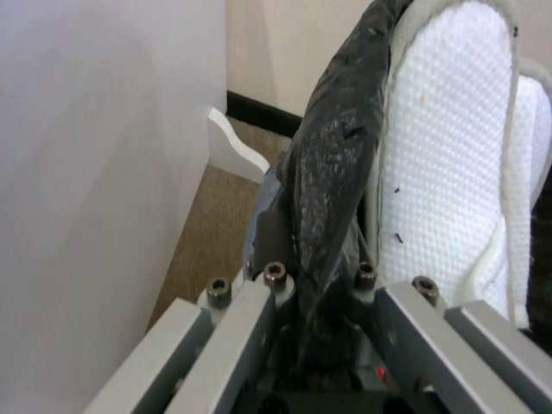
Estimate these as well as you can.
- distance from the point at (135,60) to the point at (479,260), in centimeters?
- The straight-line distance between the point at (135,60) and the point at (479,260) is 28.1 cm.
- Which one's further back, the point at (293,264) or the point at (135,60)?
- Checking the point at (293,264) against the point at (135,60), the farther from the camera turns out to be the point at (135,60).
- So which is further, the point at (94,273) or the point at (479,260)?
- Depth comparison of the point at (94,273) and the point at (479,260): the farther is the point at (94,273).
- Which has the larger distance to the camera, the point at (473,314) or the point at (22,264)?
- In this photo, of the point at (473,314) and the point at (22,264), the more distant one is the point at (22,264).
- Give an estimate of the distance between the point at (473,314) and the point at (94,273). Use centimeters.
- Measured point to point, the point at (473,314) and the point at (94,273) are 28.7 cm apart.
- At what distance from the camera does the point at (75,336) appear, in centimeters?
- The range from the camera to the point at (75,336) is 25.2 cm.
